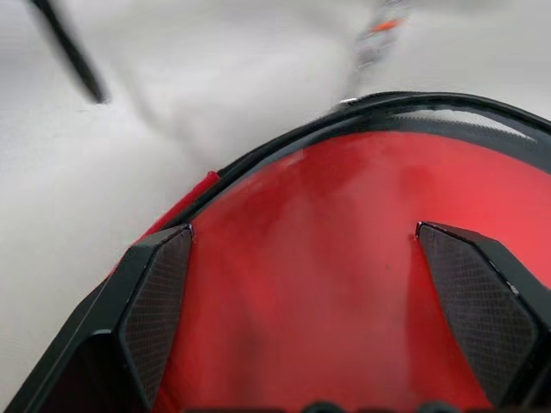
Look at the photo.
Operator: Is the gap between the camera and the spot at pixel (x=160, y=238) smaller than 50 millimeters? (Y/N)
Robot: N
Operator: How far is the spot at pixel (x=160, y=238) to the spot at pixel (x=372, y=189)?
Robot: 68 millimeters
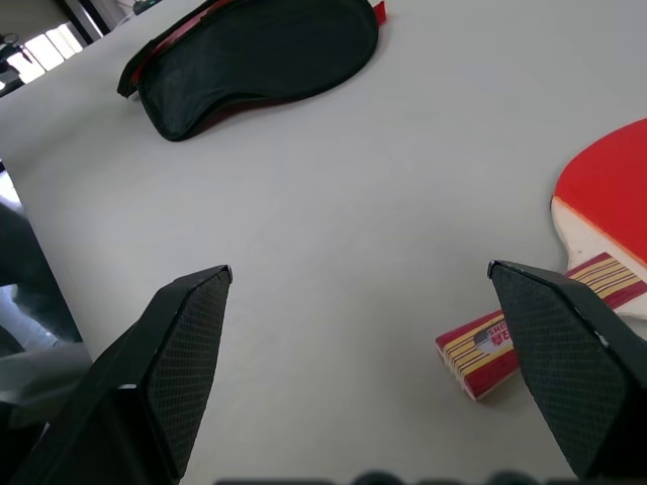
Operator: Is the gap between the camera and the spot at pixel (x=56, y=243) smaller than 200 millimeters? (Y/N)
Robot: N
Operator: How far is the spot at pixel (x=56, y=243) to the spot at pixel (x=523, y=348)?
Robot: 350 millimeters
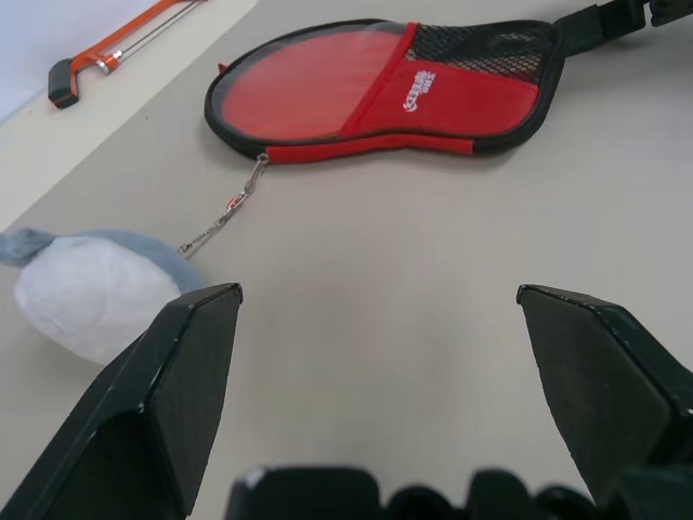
Operator: Is the gap between the camera and the spot at pixel (x=131, y=40) smaller than 1000 millimeters? (Y/N)
Robot: Y
Operator: How far is the spot at pixel (x=28, y=117) to the spot at pixel (x=571, y=43)?
Robot: 505 millimeters
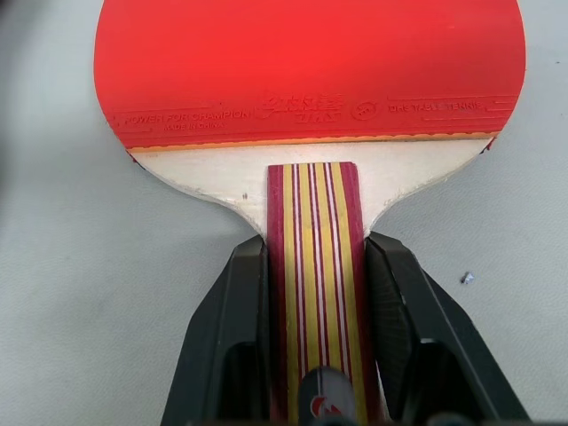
Operator: Is the gap between the camera and the spot at pixel (x=131, y=378) smaller than 230 millimeters? (Y/N)
Robot: Y
Operator: How far is the spot at pixel (x=232, y=52) to the spot at pixel (x=251, y=273)?
Robot: 73 millimeters
